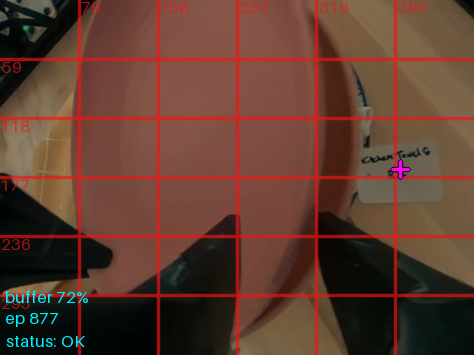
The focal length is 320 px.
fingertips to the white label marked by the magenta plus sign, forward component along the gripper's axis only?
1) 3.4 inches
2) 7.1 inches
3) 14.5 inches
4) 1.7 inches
1)
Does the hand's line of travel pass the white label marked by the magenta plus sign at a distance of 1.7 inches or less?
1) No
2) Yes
1)
